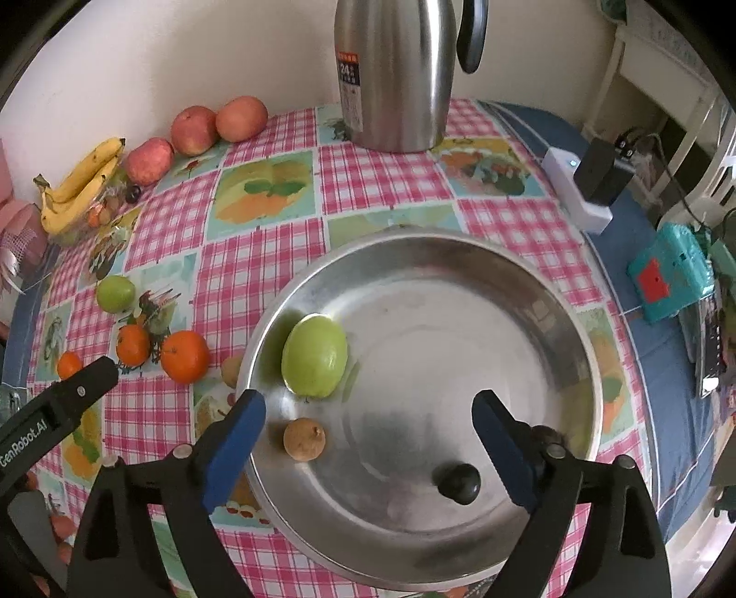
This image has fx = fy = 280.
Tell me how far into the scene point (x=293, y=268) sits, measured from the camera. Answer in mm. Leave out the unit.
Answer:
218
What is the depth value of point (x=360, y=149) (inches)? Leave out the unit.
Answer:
11.1
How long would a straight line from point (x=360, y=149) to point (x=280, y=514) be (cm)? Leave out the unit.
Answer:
34.2
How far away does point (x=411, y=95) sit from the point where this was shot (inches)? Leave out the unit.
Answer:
8.3
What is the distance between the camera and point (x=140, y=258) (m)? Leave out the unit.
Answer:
0.236
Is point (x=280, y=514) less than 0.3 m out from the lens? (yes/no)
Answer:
yes
